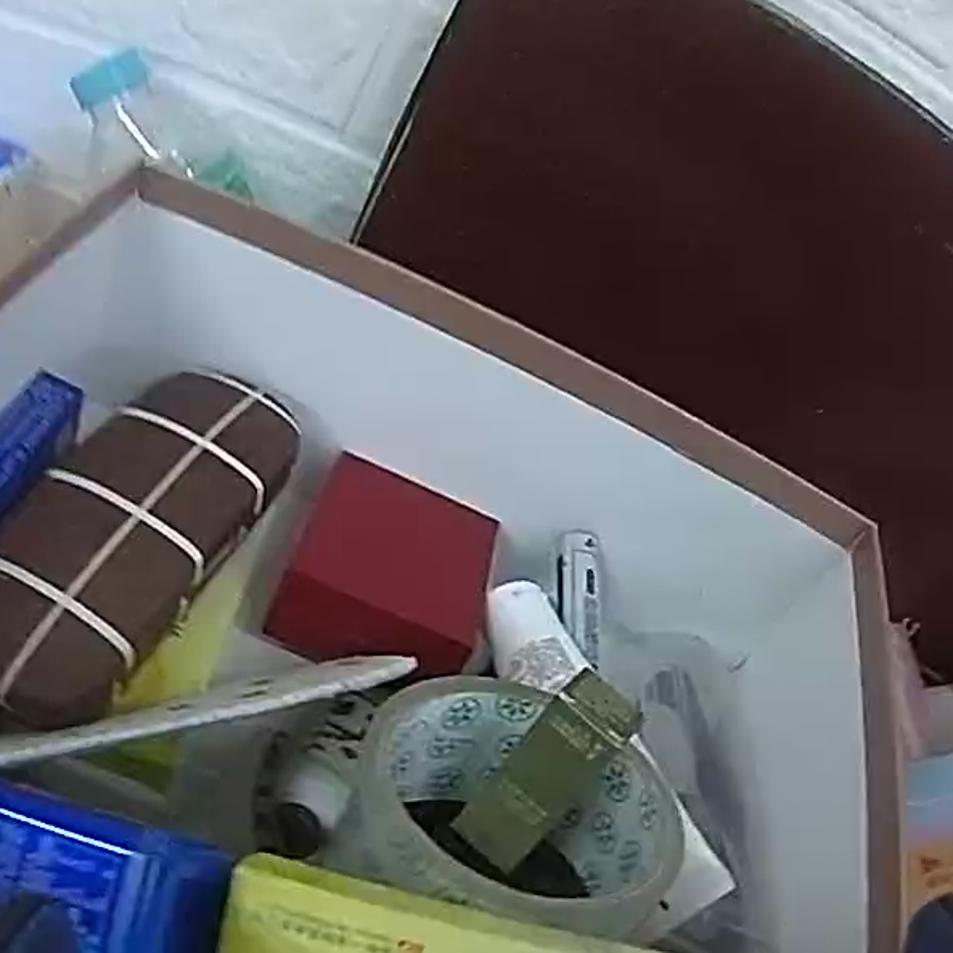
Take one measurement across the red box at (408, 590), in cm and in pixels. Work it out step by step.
Physical size ≈ 6.9 cm
Endpoints: (299, 541), (482, 623)
Apparent size = √((482 - 299)² + (623 - 541)²) = 201 px
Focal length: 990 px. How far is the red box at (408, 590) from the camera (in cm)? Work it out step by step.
Depth = focal length · physical size / apparent size = 990 · 6.9 / 201 = 34.0 cm
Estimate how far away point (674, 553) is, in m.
0.377
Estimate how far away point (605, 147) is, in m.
0.343
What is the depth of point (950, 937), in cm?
9.4
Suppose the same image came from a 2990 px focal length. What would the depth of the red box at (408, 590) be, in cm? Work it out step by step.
Depth = focal length · physical size / apparent size = 2990 · 6.9 / 201 = 102.6 cm
